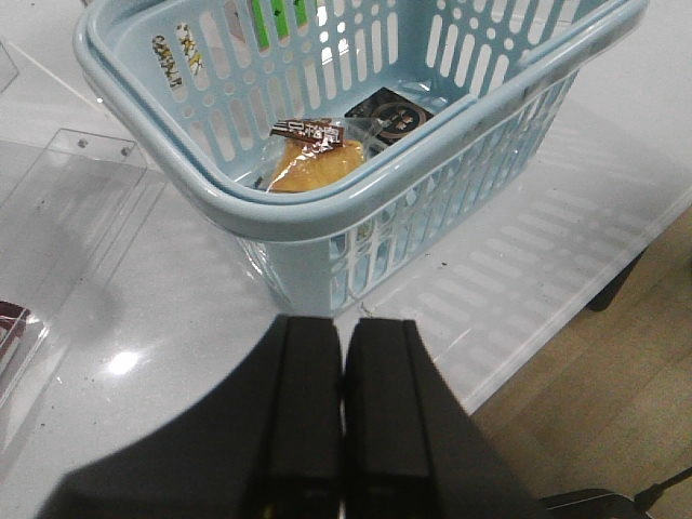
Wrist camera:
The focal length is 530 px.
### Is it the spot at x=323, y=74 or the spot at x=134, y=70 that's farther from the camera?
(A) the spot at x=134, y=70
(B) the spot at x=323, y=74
(B)

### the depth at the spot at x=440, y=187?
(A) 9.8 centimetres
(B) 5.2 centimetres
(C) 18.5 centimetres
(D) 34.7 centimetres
(D)

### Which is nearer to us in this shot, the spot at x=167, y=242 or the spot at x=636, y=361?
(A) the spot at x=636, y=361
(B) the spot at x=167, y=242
(B)

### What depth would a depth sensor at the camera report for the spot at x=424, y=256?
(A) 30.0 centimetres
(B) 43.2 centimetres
(B)

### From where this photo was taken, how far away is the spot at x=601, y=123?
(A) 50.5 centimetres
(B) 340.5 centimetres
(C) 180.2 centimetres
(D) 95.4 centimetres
(A)

